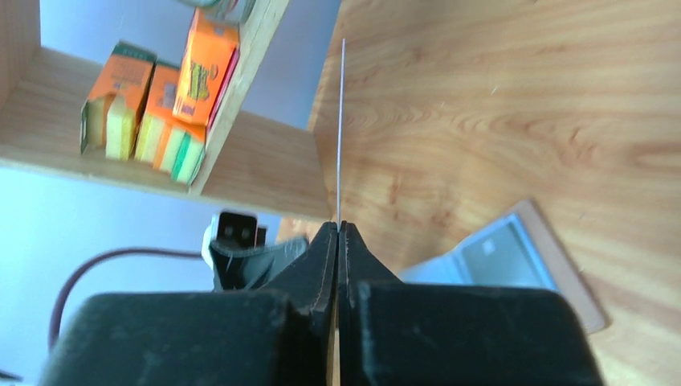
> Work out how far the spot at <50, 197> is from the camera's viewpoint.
Along the camera's viewing axis, the spot at <50, 197> is 57 cm out.
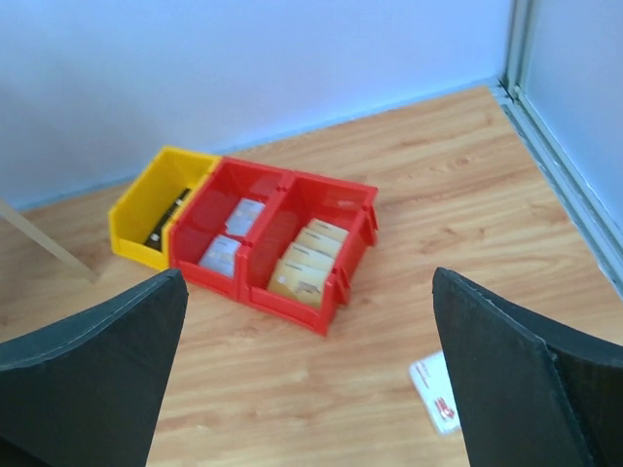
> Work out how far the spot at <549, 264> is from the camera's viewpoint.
Along the camera's viewing axis, the spot at <549, 264> is 48 cm out.
